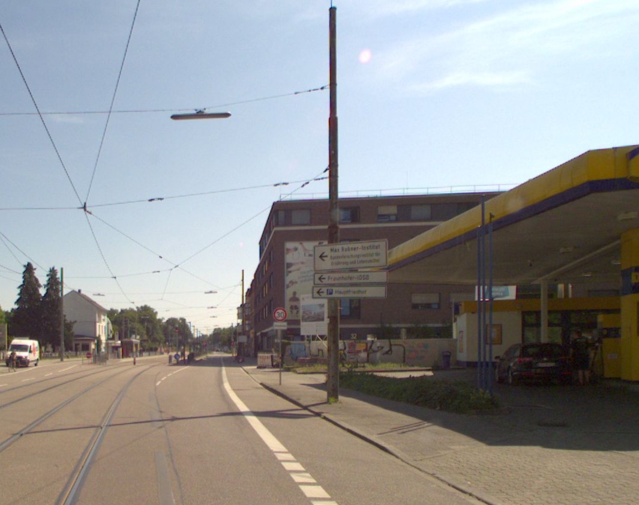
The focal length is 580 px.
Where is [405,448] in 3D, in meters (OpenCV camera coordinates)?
(1.29, 3.05, 9.44)

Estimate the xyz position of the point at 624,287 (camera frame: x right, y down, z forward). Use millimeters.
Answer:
(8754, 1281, 20596)

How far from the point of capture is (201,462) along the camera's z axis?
290 inches

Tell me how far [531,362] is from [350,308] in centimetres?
4380

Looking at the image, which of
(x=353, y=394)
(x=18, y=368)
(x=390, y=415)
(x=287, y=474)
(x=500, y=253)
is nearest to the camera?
(x=287, y=474)

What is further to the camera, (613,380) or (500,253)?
(500,253)

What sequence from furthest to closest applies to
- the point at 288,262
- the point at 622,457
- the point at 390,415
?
1. the point at 288,262
2. the point at 390,415
3. the point at 622,457

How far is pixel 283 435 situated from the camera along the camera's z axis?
10.5 meters

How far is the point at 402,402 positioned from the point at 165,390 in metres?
9.04

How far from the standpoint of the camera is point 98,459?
7232mm

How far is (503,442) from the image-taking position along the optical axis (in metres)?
10.1

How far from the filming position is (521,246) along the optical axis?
902 inches

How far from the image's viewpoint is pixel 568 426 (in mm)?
12352

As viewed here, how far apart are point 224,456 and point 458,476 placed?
3.00 meters

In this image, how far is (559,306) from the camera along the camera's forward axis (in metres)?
33.3

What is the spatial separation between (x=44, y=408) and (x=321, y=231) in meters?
52.8

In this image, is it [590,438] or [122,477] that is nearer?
[122,477]

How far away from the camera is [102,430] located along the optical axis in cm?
999

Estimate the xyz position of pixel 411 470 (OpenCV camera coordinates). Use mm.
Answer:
(1153, 2831, 7857)

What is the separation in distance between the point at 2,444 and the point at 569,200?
13257 millimetres

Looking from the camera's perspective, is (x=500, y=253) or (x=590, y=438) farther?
(x=500, y=253)

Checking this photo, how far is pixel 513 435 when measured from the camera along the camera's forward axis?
35.4 feet

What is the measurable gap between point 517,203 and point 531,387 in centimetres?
716
